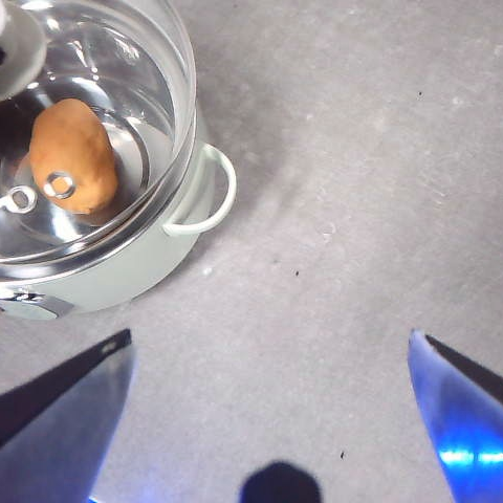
Along the tool axis, the potato sits beyond the tool tip by 247 millimeters.
The lateral correction needed for the potato is to the left.
